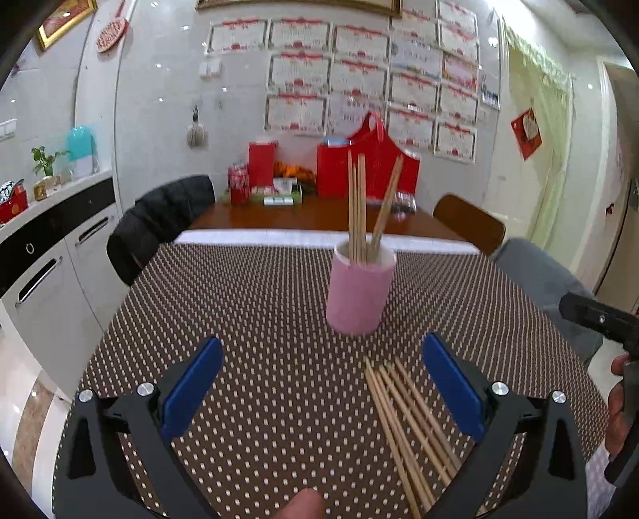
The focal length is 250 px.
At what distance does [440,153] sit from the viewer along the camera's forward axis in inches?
40.98

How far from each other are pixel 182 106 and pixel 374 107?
86.9 cm

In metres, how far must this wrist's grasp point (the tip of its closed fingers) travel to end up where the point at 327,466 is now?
0.15

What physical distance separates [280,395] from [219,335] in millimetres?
119

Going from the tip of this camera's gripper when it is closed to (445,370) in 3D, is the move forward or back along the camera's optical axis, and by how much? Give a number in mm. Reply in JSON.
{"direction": "back", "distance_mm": 46}

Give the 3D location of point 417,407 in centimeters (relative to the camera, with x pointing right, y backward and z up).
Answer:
(10.9, -22.9, -15.9)

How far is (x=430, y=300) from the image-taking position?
401 millimetres

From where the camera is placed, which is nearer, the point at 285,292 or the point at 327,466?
the point at 327,466

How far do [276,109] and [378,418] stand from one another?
109.5 cm

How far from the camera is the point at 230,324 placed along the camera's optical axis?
317 millimetres

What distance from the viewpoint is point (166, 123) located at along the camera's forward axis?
2.703 feet

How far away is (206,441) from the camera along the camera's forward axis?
0.17 m

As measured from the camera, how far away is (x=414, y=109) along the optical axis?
0.92m

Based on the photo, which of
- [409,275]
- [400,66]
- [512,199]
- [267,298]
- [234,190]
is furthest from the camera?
[512,199]

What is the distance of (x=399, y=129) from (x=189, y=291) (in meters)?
1.08

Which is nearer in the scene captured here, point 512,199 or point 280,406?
point 280,406

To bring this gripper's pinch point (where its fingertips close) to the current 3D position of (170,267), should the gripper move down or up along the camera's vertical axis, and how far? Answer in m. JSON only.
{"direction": "up", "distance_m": 0.034}

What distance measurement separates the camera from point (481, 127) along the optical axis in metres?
0.96

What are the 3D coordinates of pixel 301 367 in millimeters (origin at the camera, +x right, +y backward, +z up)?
(-24, -273, -118)

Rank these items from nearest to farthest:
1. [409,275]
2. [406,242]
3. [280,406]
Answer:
1. [280,406]
2. [409,275]
3. [406,242]

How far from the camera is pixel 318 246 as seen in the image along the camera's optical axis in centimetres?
53.9

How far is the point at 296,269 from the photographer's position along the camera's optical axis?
45.2 cm

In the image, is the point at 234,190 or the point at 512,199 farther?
the point at 512,199

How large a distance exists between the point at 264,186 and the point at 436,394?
0.90 metres

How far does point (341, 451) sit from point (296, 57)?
1223 millimetres

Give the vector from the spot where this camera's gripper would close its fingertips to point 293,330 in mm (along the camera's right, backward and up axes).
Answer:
(-38, -192, -51)

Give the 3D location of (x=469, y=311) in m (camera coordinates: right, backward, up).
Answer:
(0.267, -0.380, -0.080)
